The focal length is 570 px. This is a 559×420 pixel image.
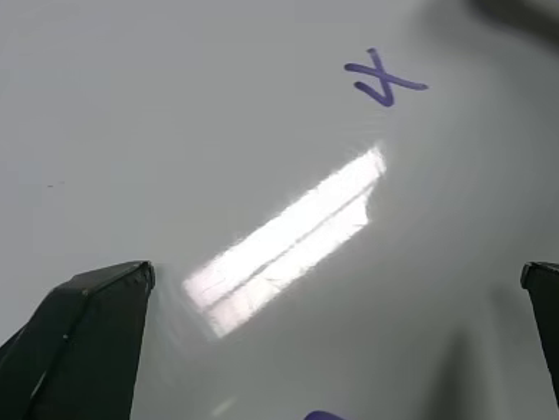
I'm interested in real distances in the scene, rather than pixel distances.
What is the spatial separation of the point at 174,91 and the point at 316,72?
0.118 ft

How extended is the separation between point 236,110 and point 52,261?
5.3cm

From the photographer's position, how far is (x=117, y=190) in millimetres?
118

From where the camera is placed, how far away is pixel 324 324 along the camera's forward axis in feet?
0.373

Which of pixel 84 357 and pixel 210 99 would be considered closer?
pixel 84 357

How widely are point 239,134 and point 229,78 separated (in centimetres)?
1.6

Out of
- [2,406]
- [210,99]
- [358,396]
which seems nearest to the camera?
[2,406]

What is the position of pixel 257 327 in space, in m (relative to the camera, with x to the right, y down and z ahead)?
(-0.004, 0.023, 0.111)

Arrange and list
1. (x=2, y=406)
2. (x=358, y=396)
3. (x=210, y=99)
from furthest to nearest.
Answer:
(x=210, y=99) → (x=358, y=396) → (x=2, y=406)

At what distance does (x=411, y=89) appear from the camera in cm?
14.6

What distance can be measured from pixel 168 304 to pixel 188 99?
4.9cm

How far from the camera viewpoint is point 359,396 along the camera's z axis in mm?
108

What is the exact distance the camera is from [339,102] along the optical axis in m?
0.140

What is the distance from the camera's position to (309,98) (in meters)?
0.139

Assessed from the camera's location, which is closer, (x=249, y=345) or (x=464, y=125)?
(x=249, y=345)

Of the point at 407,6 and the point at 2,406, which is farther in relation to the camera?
the point at 407,6

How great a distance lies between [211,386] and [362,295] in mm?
36

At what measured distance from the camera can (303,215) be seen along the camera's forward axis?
125mm

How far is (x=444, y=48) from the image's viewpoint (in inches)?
6.06

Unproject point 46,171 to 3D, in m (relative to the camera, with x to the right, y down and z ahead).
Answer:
(-0.048, -0.008, 0.117)

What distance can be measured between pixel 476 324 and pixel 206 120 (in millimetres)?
75

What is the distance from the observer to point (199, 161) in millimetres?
125

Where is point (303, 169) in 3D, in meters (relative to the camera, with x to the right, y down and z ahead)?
(0.006, -0.009, 0.130)
